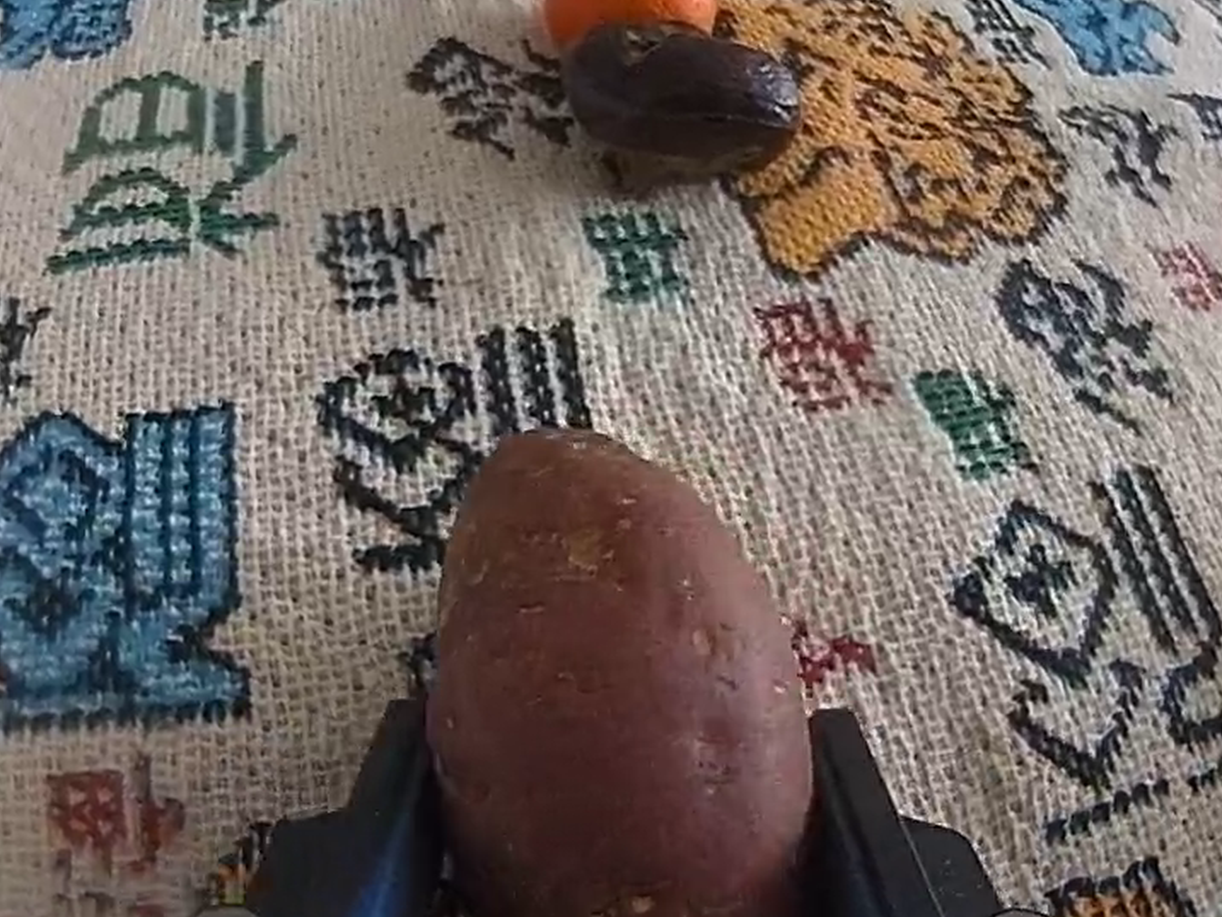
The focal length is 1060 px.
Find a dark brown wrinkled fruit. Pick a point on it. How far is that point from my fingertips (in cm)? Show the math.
Where the fingertips would meet: at (612, 739), depth: about 13.1 cm
Dark brown wrinkled fruit: at (690, 101), depth: about 16.3 cm
Forward = object depth - fingertip depth = 16.3 - 13.1 = 3.2 cm
Right of the fingertips: about 1.2 cm
Down from the fingertips: about -9.3 cm
Total distance = sqrt(forward^2 + right^2 + down^2) = sqrt(3.2^2 + 1.2^2 + (-9.3)^2) = 9.9 cm
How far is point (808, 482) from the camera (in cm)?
15.6
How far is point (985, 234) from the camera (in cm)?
19.2
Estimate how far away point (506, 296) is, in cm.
16.6
